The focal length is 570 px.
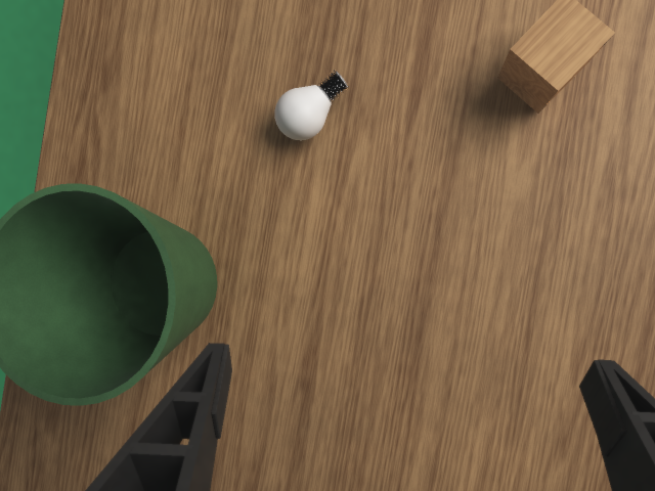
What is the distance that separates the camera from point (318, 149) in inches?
11.67

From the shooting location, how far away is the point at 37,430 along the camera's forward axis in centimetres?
32.2

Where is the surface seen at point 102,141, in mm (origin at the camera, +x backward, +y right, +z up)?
(-316, -127, 58)

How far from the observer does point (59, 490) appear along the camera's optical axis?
0.320m

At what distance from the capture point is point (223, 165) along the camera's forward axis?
30.5 centimetres

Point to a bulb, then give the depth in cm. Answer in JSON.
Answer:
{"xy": [307, 107], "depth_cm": 27.3}

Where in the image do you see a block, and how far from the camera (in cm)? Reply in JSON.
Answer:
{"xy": [553, 52], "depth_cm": 23.9}

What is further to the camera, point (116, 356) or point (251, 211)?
point (251, 211)

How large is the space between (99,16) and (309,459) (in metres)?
0.270

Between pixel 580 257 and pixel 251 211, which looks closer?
pixel 580 257

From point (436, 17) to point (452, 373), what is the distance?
0.588 feet

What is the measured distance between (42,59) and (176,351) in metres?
0.987

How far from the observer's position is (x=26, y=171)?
107.9cm

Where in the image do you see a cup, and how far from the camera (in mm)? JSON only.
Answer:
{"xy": [88, 293], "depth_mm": 294}

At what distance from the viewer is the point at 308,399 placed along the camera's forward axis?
29.7 cm

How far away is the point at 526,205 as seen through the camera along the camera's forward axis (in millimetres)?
280

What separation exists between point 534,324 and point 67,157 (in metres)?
0.268

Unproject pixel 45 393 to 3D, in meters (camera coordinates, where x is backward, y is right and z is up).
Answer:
(-0.230, -0.116, -0.061)

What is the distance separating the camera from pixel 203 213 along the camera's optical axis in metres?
0.307
